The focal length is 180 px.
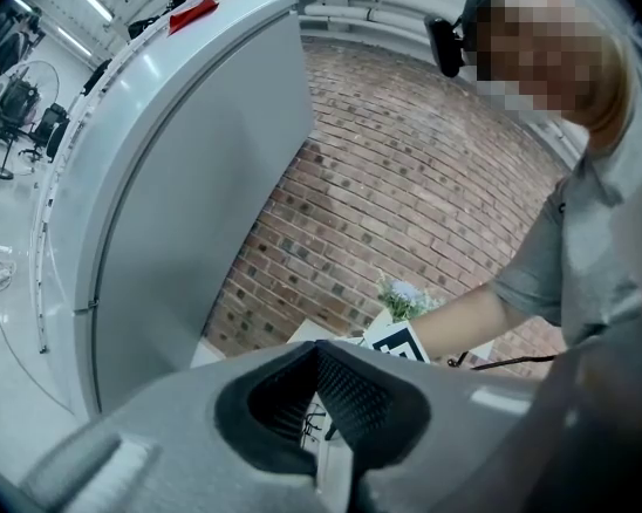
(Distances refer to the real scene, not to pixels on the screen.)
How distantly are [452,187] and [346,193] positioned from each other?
0.50 m

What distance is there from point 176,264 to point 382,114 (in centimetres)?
107.4

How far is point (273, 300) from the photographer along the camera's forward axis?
0.72 meters

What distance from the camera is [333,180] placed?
0.73 metres

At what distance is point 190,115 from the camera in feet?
0.74

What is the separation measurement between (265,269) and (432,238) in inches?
28.43

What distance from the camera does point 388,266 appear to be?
0.68 meters

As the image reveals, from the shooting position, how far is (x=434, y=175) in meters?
0.68

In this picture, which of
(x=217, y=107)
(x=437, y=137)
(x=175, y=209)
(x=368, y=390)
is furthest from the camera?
(x=437, y=137)

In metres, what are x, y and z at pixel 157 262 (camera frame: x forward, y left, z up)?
(0.324, 0.383, -0.016)

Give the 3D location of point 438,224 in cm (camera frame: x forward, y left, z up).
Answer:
(67.0, -50.3, 13.7)

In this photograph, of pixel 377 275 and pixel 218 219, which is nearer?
pixel 218 219

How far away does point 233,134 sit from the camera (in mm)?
347

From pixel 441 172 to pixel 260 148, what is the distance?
0.77m

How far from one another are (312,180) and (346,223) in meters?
0.24

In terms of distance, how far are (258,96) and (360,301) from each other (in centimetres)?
74.6

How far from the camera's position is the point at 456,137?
0.68 m

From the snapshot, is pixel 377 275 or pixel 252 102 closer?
pixel 252 102

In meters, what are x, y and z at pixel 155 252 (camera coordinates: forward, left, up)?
(0.306, 0.370, 0.009)

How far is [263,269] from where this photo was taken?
732 millimetres

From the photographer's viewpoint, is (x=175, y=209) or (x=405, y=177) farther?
(x=405, y=177)

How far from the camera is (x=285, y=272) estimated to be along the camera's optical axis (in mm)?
722

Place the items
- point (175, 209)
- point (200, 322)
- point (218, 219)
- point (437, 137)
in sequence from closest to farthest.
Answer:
point (175, 209) < point (218, 219) < point (200, 322) < point (437, 137)
